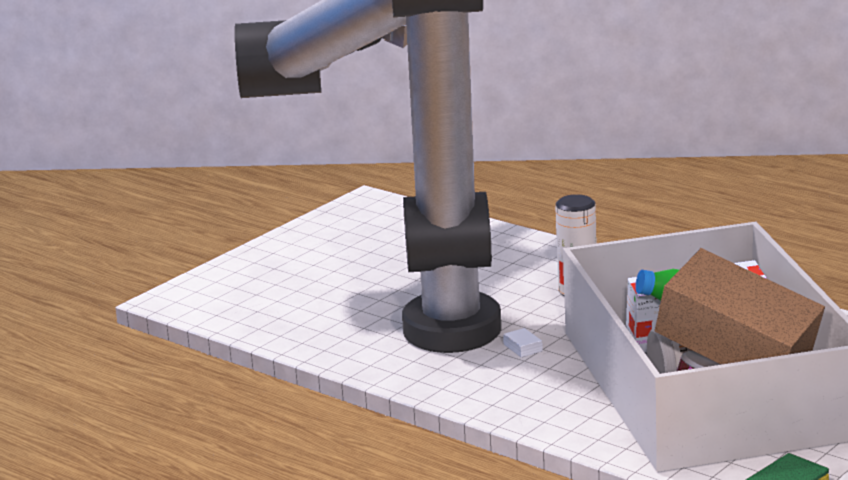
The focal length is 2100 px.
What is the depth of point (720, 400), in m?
2.37
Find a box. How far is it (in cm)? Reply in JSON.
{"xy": [735, 312], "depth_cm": 241.3}
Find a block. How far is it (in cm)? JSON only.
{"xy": [522, 342], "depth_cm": 268.0}
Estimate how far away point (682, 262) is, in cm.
272.0
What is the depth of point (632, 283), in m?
2.61
